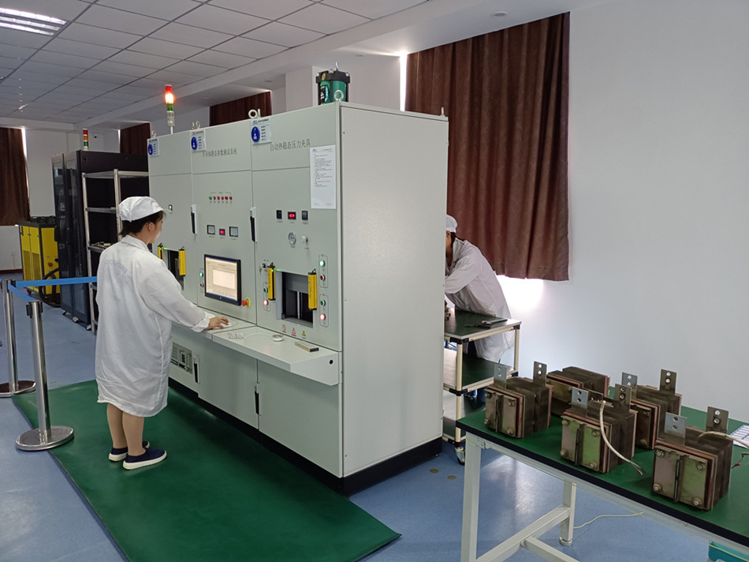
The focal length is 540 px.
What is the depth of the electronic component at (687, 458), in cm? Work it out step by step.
Edges: (708, 407), (708, 510)
Actual span ≈ 28.3 cm
Span in the image = 510 − 407 = 103 px
Distance = focal length × actual span / span in the image = 540 × 28.3 / 103 = 148.4 cm
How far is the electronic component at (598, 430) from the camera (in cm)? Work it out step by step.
Edges: (587, 391), (587, 469)
Actual span ≈ 24.0 cm
Span in the image = 469 − 391 = 78 px
Distance = focal length × actual span / span in the image = 540 × 24.0 / 78 = 166.2 cm
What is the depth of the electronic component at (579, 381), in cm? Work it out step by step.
Edges: (547, 383), (608, 383)
Actual span ≈ 23.2 cm
Span in the image = 608 − 547 = 61 px
Distance = focal length × actual span / span in the image = 540 × 23.2 / 61 = 205.4 cm
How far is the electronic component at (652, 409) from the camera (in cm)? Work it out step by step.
Edges: (674, 371), (639, 447)
Actual span ≈ 28.0 cm
Span in the image = √((674 − 639)² + (447 − 371)²) = 84 px
Distance = focal length × actual span / span in the image = 540 × 28.0 / 84 = 180.0 cm
